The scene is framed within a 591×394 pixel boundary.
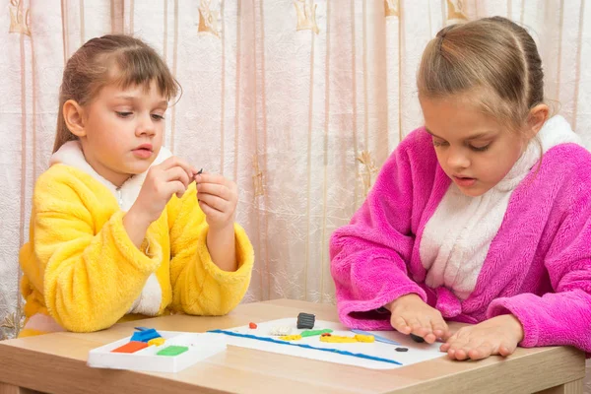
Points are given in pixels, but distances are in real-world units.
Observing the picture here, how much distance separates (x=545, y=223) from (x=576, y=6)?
1.36 feet

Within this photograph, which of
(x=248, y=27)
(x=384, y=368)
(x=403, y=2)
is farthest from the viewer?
(x=248, y=27)

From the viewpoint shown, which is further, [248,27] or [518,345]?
[248,27]

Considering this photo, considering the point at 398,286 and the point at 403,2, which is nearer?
the point at 398,286

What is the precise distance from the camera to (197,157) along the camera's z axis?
5.50 feet

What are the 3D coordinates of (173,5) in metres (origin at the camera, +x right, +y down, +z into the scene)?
(-0.25, -0.40, 1.66)

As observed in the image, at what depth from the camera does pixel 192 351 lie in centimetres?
85

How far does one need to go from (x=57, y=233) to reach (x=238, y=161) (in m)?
0.62

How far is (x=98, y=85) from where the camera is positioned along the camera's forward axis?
118cm

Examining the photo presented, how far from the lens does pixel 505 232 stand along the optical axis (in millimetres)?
1046

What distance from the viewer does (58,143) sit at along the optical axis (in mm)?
1280

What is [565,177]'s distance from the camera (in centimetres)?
103

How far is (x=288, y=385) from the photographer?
2.46 ft

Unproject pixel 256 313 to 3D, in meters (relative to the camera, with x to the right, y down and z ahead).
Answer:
(-0.06, 0.17, 1.19)

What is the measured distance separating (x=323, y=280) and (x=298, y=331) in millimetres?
523

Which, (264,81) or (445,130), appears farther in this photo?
(264,81)

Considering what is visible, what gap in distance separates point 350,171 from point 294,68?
23 centimetres

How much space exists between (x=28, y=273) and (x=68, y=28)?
0.69m

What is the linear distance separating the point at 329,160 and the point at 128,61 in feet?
1.58

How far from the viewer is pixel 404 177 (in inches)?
45.6

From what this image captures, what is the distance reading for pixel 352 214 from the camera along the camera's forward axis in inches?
59.6

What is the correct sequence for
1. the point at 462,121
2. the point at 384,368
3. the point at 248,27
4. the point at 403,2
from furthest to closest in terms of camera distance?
the point at 248,27
the point at 403,2
the point at 462,121
the point at 384,368

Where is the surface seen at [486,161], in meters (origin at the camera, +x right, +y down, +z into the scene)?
(0.24, -0.05, 1.02)
